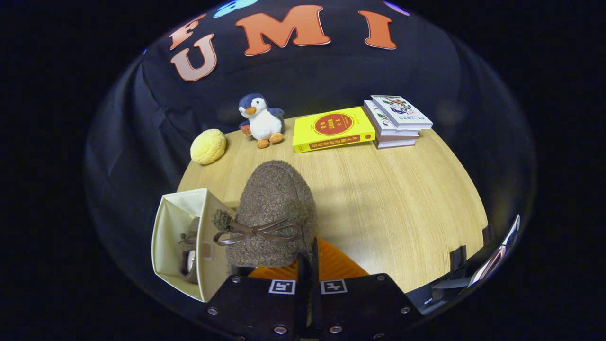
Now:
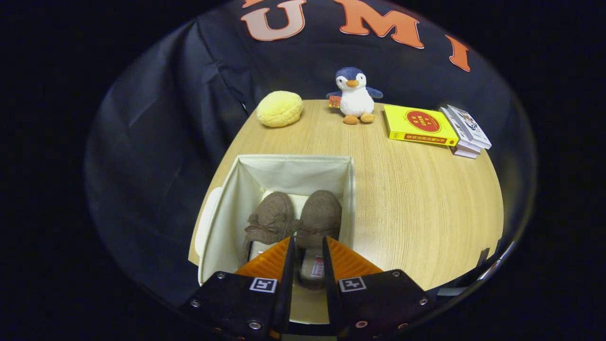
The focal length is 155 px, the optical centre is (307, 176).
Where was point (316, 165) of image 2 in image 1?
[196, 198]
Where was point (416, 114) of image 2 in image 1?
[327, 119]
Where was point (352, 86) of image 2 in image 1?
[252, 113]
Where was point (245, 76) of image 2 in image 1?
[189, 116]
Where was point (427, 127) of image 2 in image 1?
[336, 129]
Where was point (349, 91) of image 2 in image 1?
[252, 118]
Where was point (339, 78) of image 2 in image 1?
[239, 109]
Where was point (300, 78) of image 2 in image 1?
[230, 109]
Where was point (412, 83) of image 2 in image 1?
[326, 87]
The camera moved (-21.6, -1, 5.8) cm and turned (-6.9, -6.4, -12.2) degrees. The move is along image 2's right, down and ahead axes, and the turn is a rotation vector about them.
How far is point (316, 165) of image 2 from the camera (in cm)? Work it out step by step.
In image 1: (196, 198)
Lens distortion: too large to triangulate
Estimated depth ≈ 22.9 cm
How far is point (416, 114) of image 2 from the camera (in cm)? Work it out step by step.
In image 1: (327, 119)
Lens distortion: too large to triangulate
Estimated depth ≈ 42.2 cm
